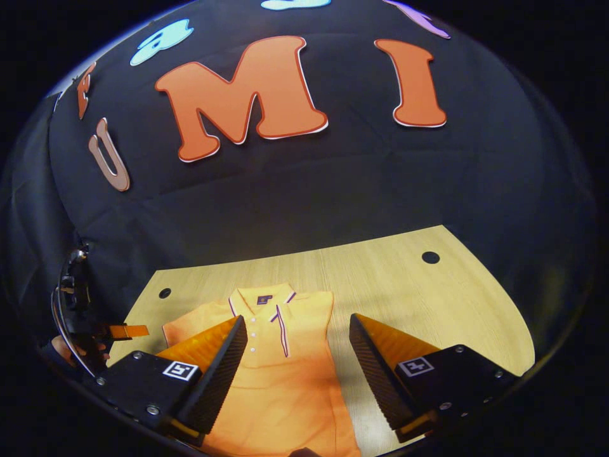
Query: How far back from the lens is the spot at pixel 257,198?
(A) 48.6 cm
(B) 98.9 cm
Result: (A)
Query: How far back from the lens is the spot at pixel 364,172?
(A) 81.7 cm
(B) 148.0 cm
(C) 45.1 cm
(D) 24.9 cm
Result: (C)
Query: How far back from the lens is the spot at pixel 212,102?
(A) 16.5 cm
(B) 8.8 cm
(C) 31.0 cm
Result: (C)
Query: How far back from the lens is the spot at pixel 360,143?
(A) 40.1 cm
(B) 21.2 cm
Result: (A)
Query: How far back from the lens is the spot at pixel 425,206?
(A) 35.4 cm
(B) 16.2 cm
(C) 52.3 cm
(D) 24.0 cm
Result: (C)
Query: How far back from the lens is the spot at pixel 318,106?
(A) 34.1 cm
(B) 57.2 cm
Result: (A)
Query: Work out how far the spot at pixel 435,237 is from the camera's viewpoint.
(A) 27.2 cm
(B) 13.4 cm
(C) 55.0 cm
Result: (C)
